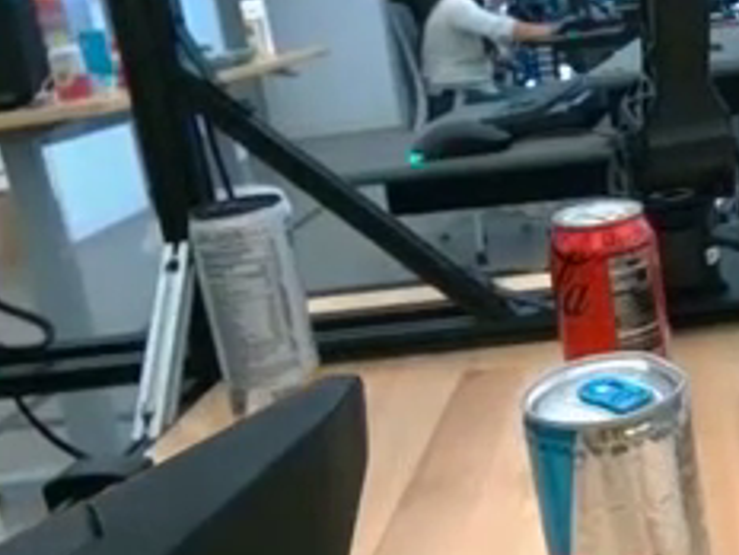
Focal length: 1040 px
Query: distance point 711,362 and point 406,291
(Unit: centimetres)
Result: 31.4 centimetres
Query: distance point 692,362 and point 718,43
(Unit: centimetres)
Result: 73.9 centimetres
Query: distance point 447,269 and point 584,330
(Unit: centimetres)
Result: 20.1 centimetres
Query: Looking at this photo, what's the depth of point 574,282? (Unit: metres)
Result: 0.595 metres
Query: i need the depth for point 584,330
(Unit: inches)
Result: 23.6 inches
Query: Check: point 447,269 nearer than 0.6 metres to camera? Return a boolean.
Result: False
